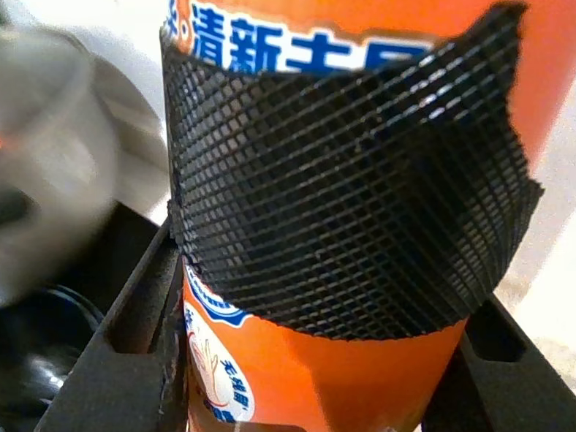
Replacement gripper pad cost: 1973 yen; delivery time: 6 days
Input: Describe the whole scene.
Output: An orange container with blue and white Chinese lettering fills the middle of the view, with a black mesh-textured piece covering much of its front. Dark gripper parts show on either side near the bottom. In the blurry background there are a pale rounded object and dark, shiny shapes on the left, and a light surface on the right.
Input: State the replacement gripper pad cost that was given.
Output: The replacement gripper pad cost is 1973 yen.
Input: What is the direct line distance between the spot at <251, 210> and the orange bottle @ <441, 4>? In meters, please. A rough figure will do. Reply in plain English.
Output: The spot at <251, 210> and the orange bottle @ <441, 4> sit about 0.04 m from each other.
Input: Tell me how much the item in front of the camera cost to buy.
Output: Can't tell from the photo.
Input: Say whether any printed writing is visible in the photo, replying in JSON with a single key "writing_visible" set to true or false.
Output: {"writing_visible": true}
